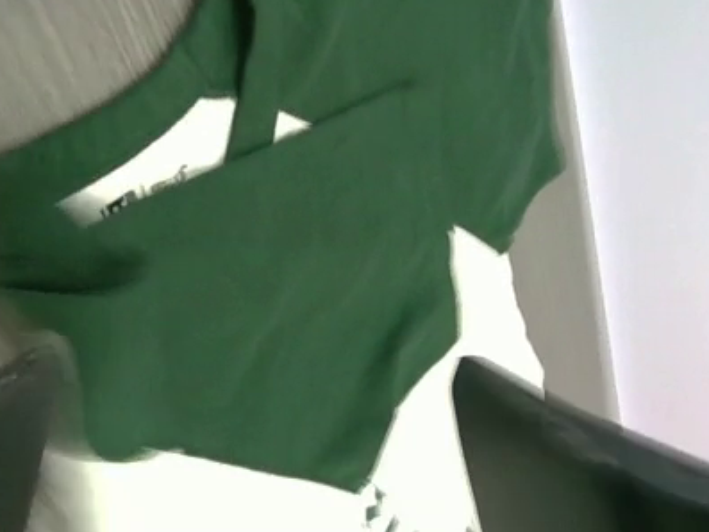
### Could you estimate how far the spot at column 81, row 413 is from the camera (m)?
I'd estimate 0.244 m.

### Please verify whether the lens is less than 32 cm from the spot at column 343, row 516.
No

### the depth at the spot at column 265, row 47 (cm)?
30.8 cm, roughly.

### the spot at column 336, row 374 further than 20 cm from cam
Yes

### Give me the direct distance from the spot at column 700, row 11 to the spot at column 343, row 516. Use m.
I get 0.480 m.

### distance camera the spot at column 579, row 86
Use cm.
66.9 cm from the camera.

